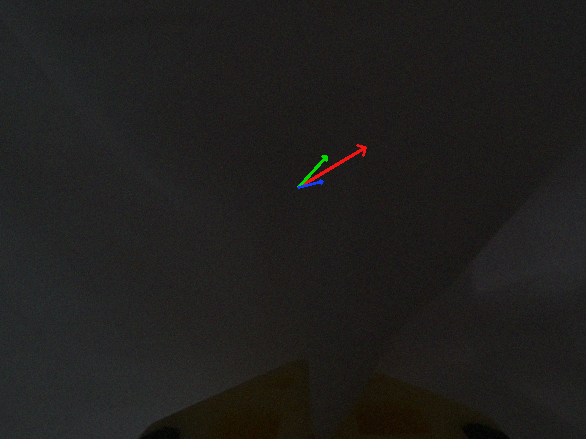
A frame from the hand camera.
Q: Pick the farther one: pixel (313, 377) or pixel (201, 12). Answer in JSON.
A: {"estimate": "pixel (201, 12)"}
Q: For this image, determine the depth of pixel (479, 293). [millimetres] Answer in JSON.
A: {"estimate_mm": 131}
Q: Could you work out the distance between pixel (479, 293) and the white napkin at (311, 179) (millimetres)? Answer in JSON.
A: {"estimate_mm": 67}
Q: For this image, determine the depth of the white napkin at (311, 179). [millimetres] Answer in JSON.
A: {"estimate_mm": 116}
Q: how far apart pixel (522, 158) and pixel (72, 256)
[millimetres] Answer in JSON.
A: {"estimate_mm": 134}
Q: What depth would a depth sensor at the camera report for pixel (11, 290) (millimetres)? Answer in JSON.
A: {"estimate_mm": 112}
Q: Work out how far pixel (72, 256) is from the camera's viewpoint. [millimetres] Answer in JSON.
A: {"estimate_mm": 110}
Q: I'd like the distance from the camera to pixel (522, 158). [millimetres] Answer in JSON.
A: {"estimate_mm": 127}
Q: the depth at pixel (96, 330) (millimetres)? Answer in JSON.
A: {"estimate_mm": 114}
